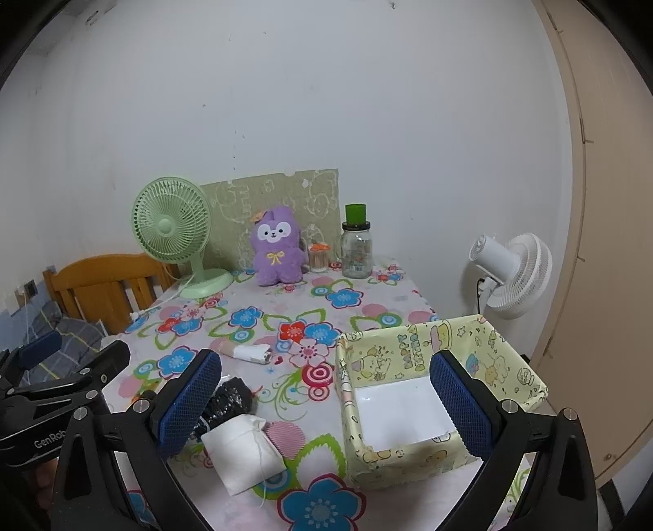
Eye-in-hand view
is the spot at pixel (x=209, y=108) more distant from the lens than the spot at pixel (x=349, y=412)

Yes.

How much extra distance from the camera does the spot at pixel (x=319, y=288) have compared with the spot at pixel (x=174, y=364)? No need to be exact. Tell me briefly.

Just about 25 centimetres.

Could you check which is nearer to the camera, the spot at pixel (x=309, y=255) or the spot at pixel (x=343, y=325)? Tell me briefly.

Should be the spot at pixel (x=343, y=325).

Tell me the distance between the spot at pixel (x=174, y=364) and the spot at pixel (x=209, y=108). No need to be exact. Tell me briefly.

Somewhere around 70 centimetres.

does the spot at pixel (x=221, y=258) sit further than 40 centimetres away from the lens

Yes.

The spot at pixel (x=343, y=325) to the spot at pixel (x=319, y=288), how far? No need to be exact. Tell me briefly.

About 17 centimetres, straight-line.

